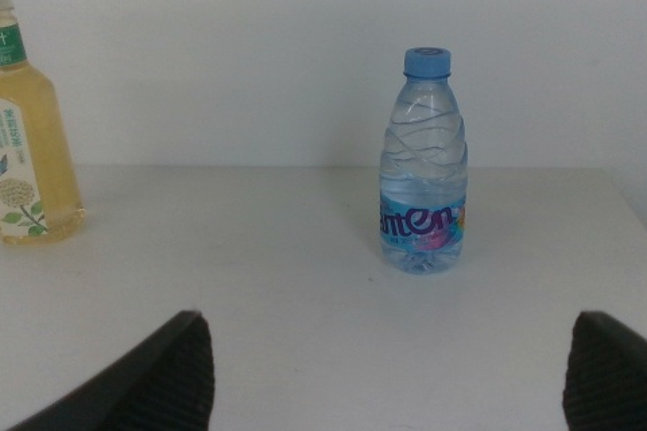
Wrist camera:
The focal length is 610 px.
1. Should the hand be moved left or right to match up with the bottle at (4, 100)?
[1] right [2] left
2
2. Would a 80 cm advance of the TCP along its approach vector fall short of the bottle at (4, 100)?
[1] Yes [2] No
2
